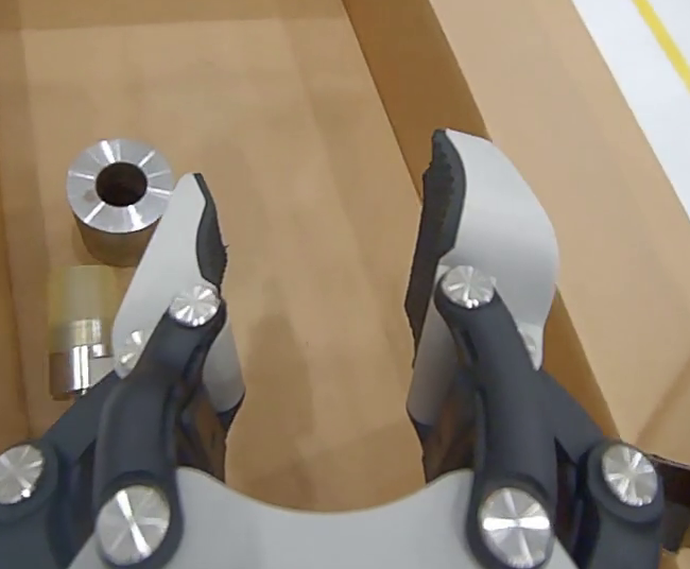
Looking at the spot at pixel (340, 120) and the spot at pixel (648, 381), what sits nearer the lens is the spot at pixel (648, 381).
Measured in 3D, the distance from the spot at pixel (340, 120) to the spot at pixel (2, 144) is 16.6 cm.
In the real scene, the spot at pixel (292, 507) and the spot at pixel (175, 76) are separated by 21.3 cm, point to point.
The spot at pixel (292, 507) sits 23.1 cm from the camera.
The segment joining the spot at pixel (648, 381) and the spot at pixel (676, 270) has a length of 16.6 cm.
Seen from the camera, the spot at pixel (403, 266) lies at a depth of 27.1 cm.
